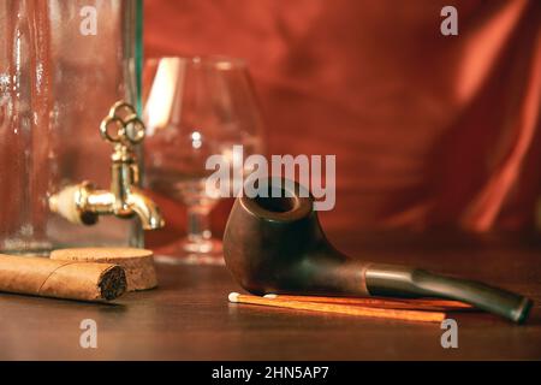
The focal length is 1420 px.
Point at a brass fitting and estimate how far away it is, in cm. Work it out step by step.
Pixel: (120, 178)
Opposite edges: (91, 224), (135, 111)
Size in pixels = √((135 - 91)² + (224 - 111)²) = 121 px
Real size ≈ 6.3 cm
Distance = focal length · real size / size in pixels = 1420 · 6.3 / 121 = 73.9 cm
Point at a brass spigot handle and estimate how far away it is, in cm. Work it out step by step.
Pixel: (123, 125)
Opposite edges: (112, 107), (134, 144)
Size in pixels = √((134 - 112)² + (144 - 107)²) = 43 px
Real size ≈ 2.3 cm
Distance = focal length · real size / size in pixels = 1420 · 2.3 / 43 = 76.0 cm
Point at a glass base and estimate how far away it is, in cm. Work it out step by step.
Pixel: (192, 253)
Opposite edges: (155, 255), (221, 252)
Size in pixels = √((221 - 155)² + (255 - 252)²) = 66 px
Real size ≈ 3.9 cm
Distance = focal length · real size / size in pixels = 1420 · 3.9 / 66 = 83.9 cm
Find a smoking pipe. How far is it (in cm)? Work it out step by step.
Pixel: (320, 267)
Opposite edges: (226, 229), (524, 315)
Size in pixels = √((524 - 226)² + (315 - 229)²) = 310 px
Real size ≈ 13.8 cm
Distance = focal length · real size / size in pixels = 1420 · 13.8 / 310 = 63.2 cm
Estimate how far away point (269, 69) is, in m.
1.053
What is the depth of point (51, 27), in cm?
74.8
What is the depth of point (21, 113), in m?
0.735
